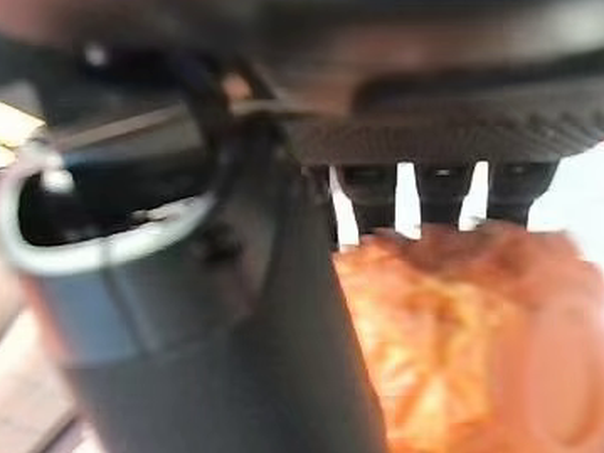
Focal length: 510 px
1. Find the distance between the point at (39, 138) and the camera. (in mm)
56 millimeters.
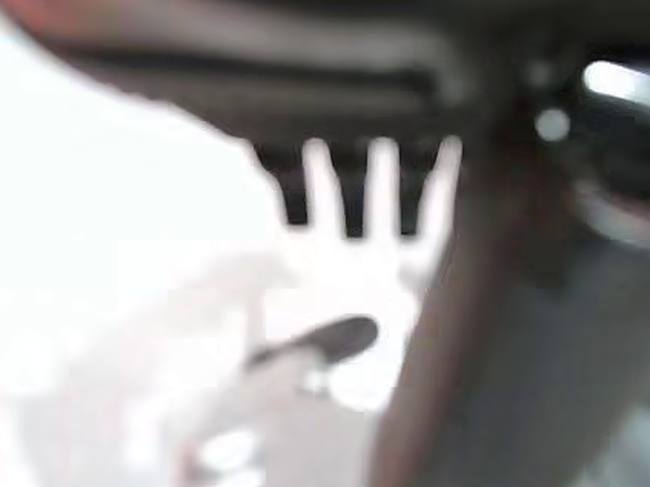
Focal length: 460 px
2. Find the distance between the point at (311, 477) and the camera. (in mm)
157 millimeters.
